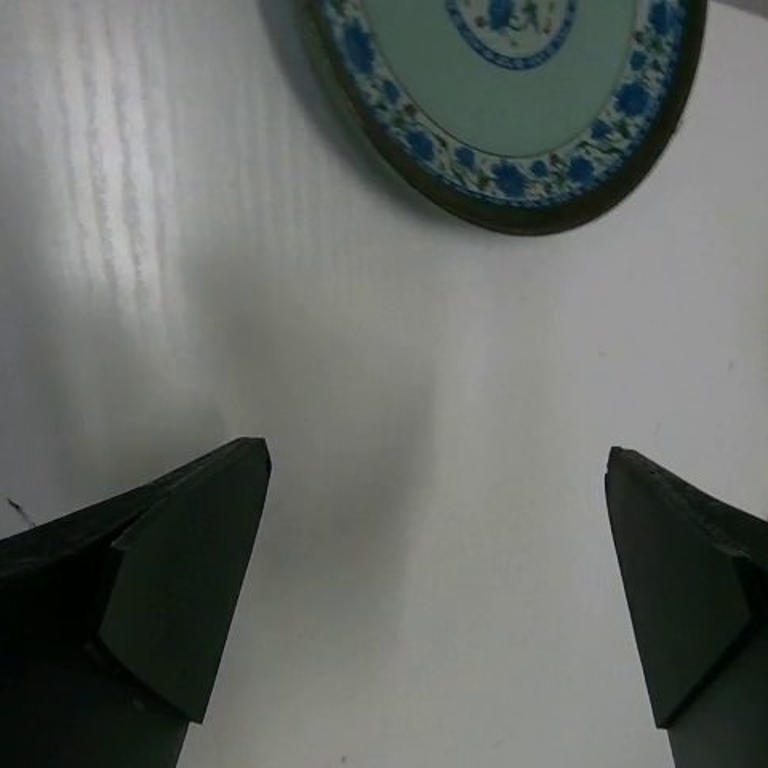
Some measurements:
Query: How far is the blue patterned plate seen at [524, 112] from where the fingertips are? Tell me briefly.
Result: About 117 millimetres.
